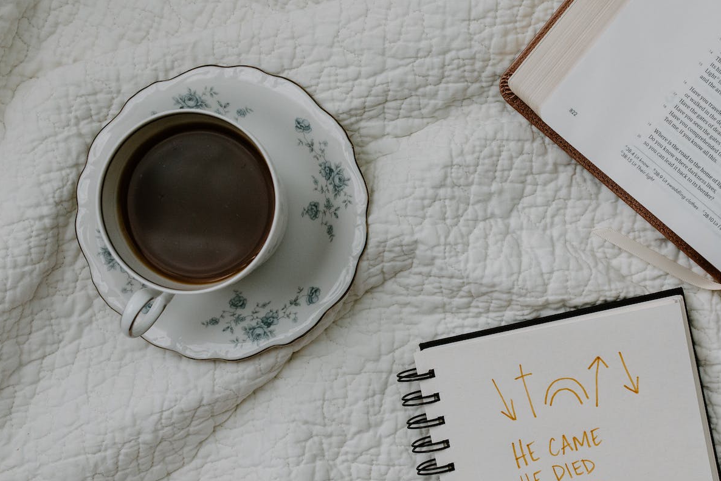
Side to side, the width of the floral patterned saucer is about 0.15 meters.
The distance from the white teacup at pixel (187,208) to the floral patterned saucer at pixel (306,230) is 0.06 meters.
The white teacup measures 0.09 meters across.
